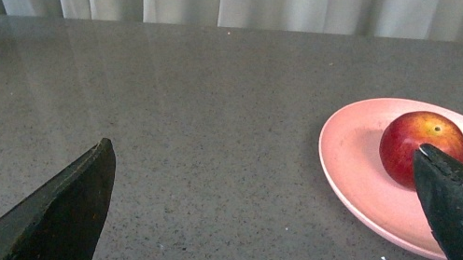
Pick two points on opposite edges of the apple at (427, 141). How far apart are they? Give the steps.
True size: about 8.0 cm
Edges: (382, 164), (457, 127)
Apparent size = sqrt((457 - 382)^2 + (164 - 127)^2) = 84 px
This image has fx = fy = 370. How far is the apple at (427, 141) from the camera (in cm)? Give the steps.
Depth = focal length * true size / apparent size = 370 * 8.0 / 84 = 35.2 cm
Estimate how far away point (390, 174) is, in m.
0.382
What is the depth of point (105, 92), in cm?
54.3
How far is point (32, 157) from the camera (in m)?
0.432
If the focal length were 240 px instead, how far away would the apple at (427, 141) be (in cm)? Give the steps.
Depth = focal length * true size / apparent size = 240 * 8.0 / 84 = 22.9 cm
